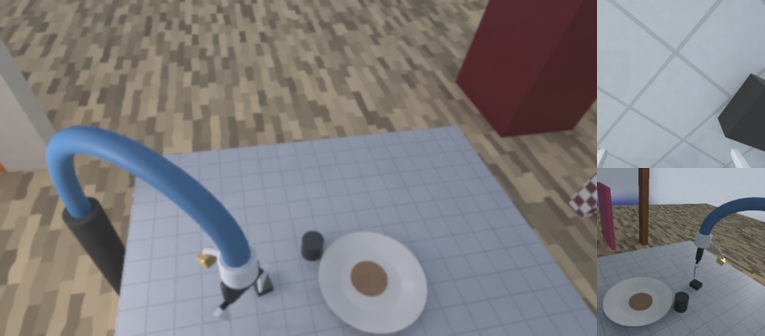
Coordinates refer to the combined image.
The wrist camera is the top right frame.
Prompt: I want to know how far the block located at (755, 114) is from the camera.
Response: The depth is 11.2 centimeters.

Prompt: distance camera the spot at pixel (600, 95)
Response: The spot at pixel (600, 95) sits about 12.3 centimeters away.

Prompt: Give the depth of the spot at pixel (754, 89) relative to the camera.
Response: It's 11.2 centimeters away.

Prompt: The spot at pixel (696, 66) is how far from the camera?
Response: Depth: 11.7 centimeters.

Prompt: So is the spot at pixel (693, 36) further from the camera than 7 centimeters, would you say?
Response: Yes.

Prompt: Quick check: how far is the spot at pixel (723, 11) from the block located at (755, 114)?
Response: approx 7.0 centimeters

